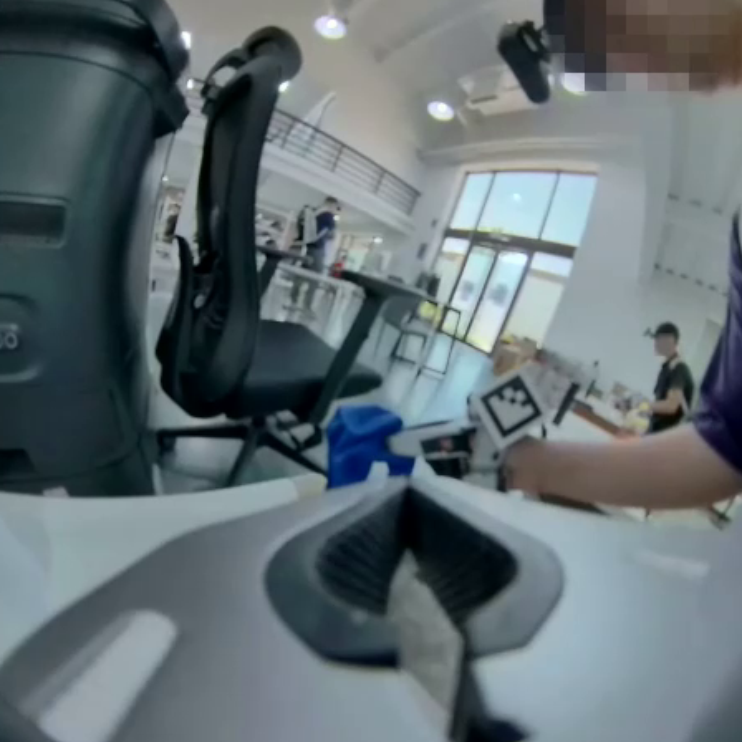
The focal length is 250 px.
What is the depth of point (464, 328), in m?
5.239
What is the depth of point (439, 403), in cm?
214.6
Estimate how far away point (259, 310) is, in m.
0.424
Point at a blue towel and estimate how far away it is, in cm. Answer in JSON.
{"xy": [358, 431], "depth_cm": 29.4}
